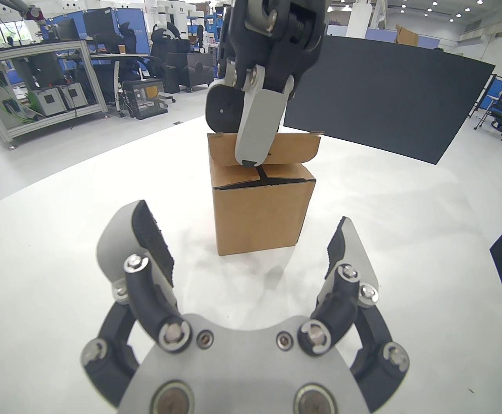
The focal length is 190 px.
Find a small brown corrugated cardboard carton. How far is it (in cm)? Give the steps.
Pixel: (260, 204)
Edges: (212, 194), (312, 193)
Size in the image = √((312 - 212)² + (194 - 193)²) = 100 px
Physical size ≈ 8.0 cm
Distance from the camera = focal length · physical size / size in the image = 190 · 8.0 / 100 = 15.2 cm
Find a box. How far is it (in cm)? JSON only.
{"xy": [405, 36], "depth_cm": 75.8}
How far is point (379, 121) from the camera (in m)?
0.799
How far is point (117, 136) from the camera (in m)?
2.118
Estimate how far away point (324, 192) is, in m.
0.275
